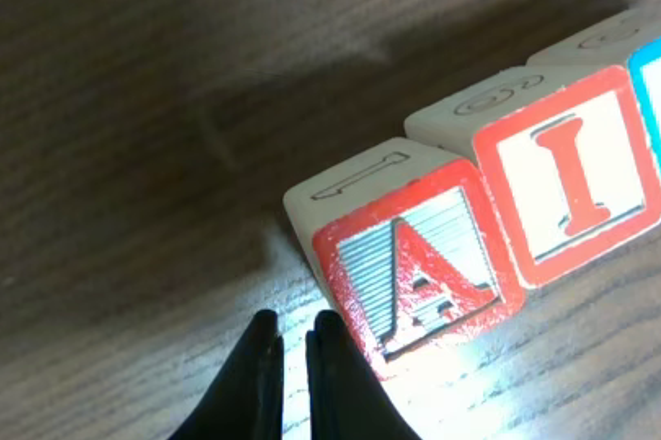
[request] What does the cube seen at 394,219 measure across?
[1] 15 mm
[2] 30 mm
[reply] 2
